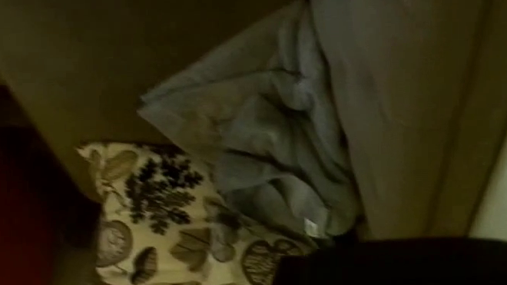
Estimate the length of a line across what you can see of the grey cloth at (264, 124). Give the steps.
Actual size ~ 37.4 cm
Edge pixels: (216, 48), (333, 234)
Size in the image = sqrt((333 - 216)**2 + (234 - 48)**2) = 220 px
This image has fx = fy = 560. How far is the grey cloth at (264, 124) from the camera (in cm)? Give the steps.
Depth = focal length * actual size / size in the image = 560 * 37.4 / 220 = 95.2 cm
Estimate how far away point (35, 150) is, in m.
1.398
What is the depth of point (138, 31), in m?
0.918
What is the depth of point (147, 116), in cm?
104.3
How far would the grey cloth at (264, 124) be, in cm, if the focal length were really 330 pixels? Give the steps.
Depth = focal length * actual size / size in the image = 330 * 37.4 / 220 = 56.1 cm
